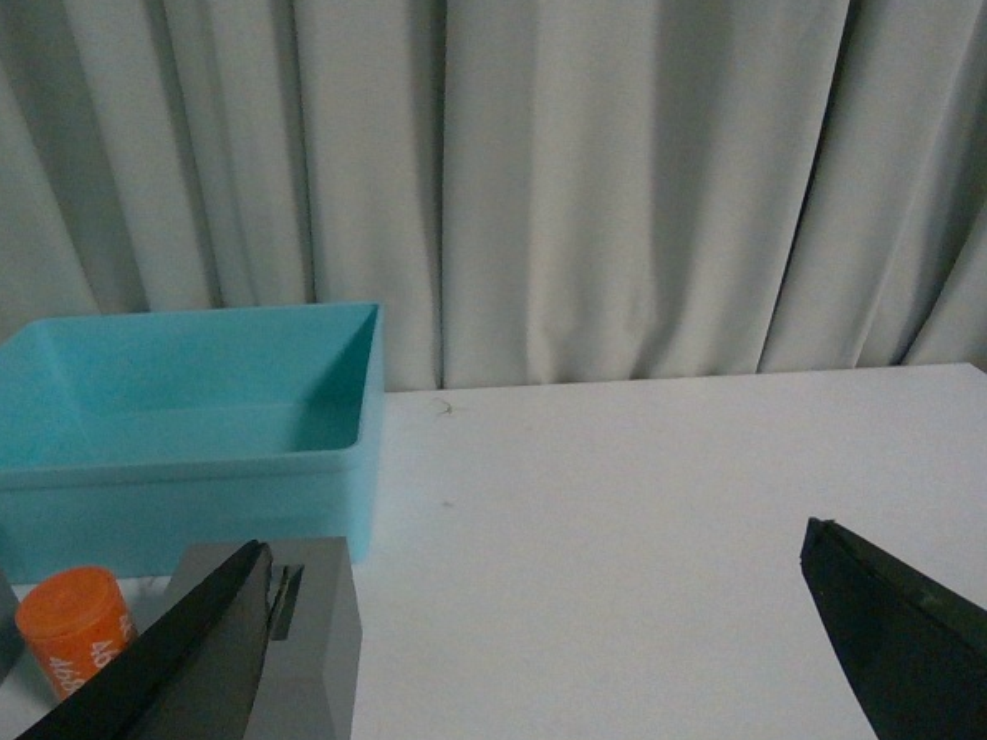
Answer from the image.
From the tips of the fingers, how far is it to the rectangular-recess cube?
About 0.230 meters straight-line.
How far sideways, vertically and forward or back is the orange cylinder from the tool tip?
0.195 meters left, 0.190 meters down and 0.145 meters forward in the gripper frame.
